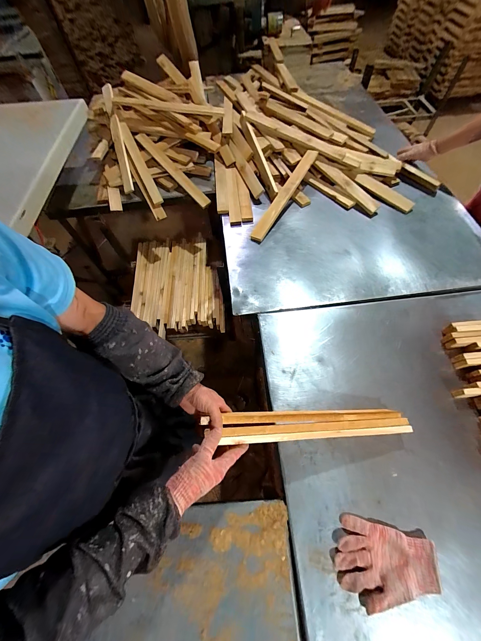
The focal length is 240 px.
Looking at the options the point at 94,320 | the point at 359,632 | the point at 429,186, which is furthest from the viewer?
the point at 429,186

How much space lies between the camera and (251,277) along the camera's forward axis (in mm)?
857

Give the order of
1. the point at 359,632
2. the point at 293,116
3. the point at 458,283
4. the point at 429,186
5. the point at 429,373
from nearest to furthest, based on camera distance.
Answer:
1. the point at 359,632
2. the point at 429,373
3. the point at 458,283
4. the point at 429,186
5. the point at 293,116

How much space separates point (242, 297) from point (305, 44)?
6.700 ft

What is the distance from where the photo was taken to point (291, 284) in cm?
84.0

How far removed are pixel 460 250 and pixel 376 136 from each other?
952mm

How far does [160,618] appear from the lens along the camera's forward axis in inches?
19.77

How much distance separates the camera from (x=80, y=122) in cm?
109.6

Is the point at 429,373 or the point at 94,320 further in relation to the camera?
the point at 429,373

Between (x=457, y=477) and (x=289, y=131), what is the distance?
53.01 inches

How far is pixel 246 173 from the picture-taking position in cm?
108.8

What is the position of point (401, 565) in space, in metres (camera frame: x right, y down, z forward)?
(0.329, 0.500, 0.489)

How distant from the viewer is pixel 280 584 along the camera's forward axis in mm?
503

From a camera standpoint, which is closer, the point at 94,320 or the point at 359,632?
the point at 94,320

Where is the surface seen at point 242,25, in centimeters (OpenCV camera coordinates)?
(1.1, -215.8, 175.0)

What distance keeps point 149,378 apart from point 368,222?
99.3cm

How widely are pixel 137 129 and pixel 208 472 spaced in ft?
4.807

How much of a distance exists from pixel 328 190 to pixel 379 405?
897mm

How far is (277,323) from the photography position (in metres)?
0.782

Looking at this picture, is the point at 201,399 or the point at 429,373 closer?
the point at 201,399

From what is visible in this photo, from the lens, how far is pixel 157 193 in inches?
43.39

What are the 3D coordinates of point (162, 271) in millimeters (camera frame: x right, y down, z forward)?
(-381, -238, 1167)

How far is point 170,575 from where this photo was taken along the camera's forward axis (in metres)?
0.526
